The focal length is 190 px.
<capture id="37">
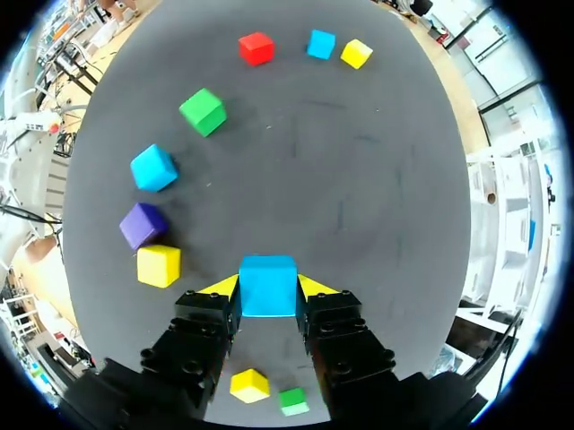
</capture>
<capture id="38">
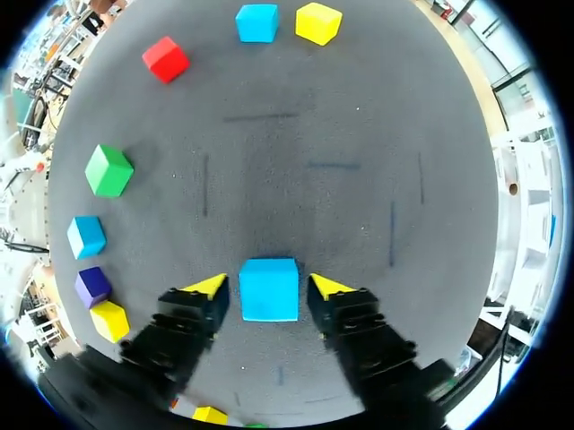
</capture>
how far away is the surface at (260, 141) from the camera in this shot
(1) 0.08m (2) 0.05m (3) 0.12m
3
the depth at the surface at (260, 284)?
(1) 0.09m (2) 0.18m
1
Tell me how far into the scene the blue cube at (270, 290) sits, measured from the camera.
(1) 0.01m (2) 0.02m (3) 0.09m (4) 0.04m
3
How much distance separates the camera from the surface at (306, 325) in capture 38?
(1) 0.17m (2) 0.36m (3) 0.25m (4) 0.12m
4
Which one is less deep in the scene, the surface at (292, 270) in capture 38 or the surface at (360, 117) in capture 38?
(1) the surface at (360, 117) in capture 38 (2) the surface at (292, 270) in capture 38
2
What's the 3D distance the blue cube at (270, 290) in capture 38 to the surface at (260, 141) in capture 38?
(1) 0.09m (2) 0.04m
1
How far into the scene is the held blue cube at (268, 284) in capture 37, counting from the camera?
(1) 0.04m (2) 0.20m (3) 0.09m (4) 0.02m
3
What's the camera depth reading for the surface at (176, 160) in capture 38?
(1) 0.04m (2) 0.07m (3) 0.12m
3
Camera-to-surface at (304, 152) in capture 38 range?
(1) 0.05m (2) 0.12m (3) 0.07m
2
